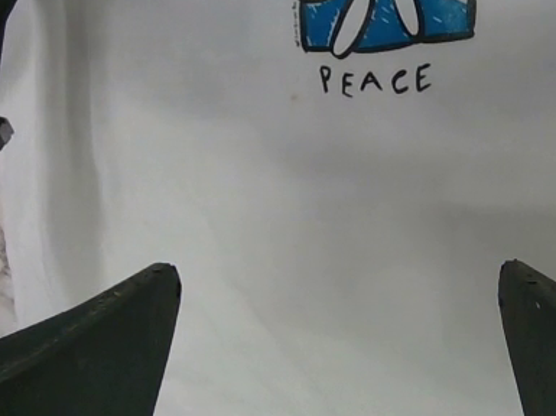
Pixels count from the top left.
How far does the white T-shirt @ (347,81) sit to either side of the jaws? Reply in plain English. It comes to 0.1 inches to the right.
In the direction the gripper is pointing, how far off is the white T-shirt? Reply in plain English. About 3.6 inches.
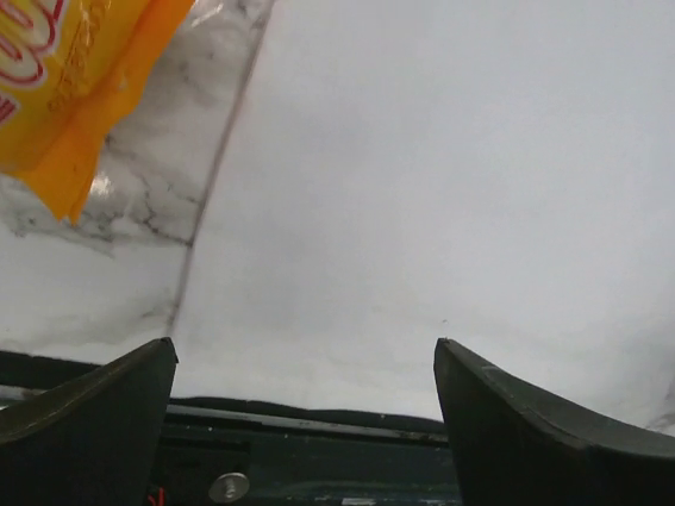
How far does the yellow-orange packet sit to either side of the jaws? Reply in plain English. It comes to 3.6 inches to the left.
In the direction the gripper is pointing, how far off is the yellow-orange packet? Reply in plain English. About 3.0 inches.
